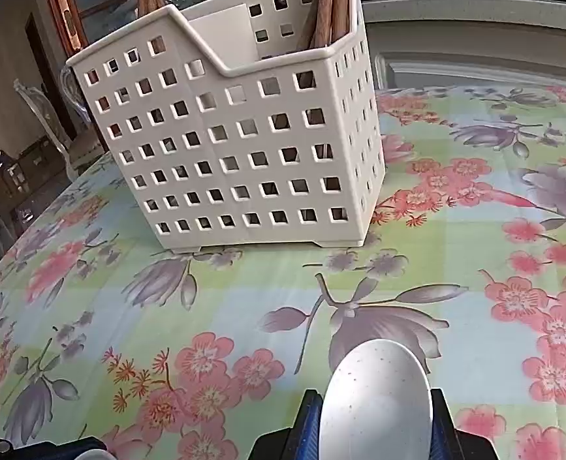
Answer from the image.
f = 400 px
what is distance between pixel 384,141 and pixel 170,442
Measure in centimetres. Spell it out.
twenty-seven centimetres
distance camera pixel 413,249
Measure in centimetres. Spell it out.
twenty centimetres
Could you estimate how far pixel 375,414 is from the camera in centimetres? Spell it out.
ten centimetres
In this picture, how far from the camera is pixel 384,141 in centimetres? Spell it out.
thirty-two centimetres
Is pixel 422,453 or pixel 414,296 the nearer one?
pixel 422,453
